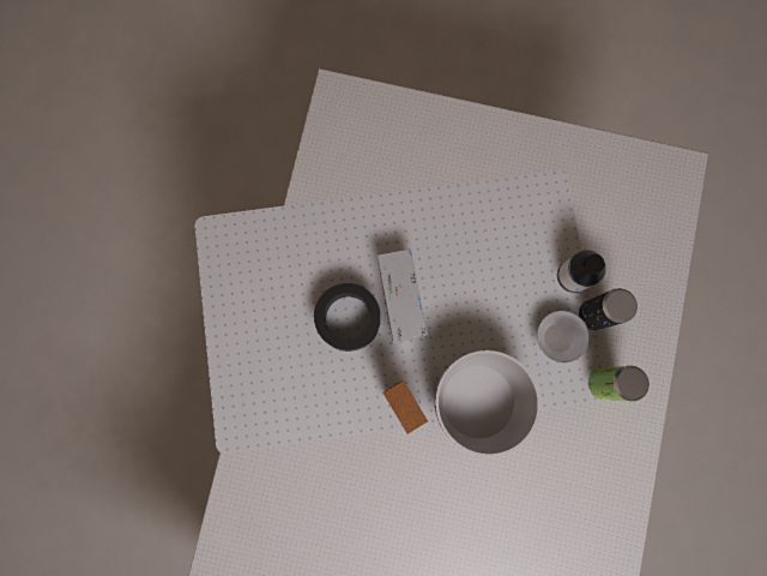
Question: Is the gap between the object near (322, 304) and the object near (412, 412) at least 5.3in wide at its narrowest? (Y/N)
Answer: N.

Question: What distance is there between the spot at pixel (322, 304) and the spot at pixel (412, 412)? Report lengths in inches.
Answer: 9.2

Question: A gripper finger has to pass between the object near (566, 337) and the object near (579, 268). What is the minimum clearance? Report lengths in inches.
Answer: 1.5

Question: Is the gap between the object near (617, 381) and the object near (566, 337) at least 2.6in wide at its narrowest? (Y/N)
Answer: N.

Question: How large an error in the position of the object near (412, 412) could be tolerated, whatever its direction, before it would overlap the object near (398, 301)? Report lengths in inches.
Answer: 2.5

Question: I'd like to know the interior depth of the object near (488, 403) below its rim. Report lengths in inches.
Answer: 4.0

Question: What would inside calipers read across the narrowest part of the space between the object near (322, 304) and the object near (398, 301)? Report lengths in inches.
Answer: 0.5

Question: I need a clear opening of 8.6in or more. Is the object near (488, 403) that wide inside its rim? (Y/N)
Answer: N.

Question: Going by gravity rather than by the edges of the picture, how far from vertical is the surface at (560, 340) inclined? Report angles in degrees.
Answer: 90

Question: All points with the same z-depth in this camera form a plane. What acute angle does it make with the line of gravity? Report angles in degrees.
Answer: 81

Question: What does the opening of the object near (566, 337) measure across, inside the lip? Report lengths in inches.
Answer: 3.3

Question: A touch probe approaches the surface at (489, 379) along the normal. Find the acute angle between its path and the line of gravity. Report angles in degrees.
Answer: 0

